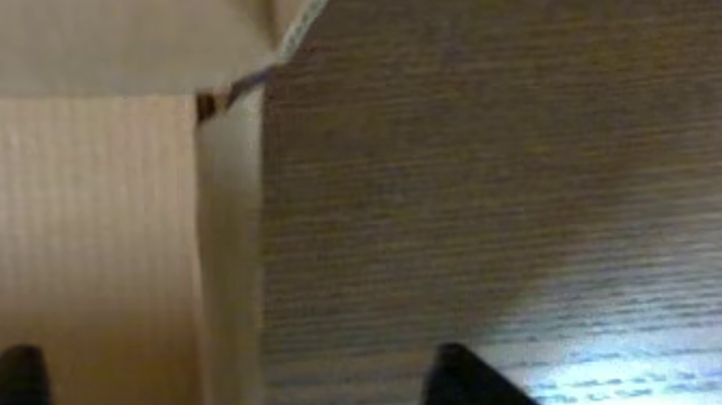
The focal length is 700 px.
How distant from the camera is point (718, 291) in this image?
188 millimetres

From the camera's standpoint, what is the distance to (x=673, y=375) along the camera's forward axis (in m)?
0.19

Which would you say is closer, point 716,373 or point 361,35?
point 361,35

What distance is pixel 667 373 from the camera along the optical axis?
0.19 m

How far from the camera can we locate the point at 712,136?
0.18 m

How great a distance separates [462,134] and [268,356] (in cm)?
6.8

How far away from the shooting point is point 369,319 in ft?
0.56

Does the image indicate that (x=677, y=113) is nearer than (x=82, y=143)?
No

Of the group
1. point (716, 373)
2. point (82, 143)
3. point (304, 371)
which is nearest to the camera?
point (82, 143)

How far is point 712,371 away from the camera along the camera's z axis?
0.636 ft

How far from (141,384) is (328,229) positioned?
0.182 ft

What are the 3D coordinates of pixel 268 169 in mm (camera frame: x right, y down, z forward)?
(-21, -8, 155)

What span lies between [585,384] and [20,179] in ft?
0.47

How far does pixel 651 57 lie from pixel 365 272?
8.2cm

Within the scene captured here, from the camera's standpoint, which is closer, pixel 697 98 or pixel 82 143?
pixel 82 143

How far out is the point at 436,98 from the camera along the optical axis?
159 mm

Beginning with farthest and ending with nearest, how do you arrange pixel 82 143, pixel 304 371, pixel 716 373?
pixel 716 373 → pixel 304 371 → pixel 82 143

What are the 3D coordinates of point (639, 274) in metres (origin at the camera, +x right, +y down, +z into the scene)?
(0.065, 0.017, 0.182)

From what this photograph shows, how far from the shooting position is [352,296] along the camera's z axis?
0.17 meters

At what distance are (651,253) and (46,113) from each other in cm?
14.5

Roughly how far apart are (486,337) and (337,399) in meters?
0.04

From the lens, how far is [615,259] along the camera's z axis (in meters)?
0.18

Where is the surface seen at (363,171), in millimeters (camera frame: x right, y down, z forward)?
(0, -7, 160)
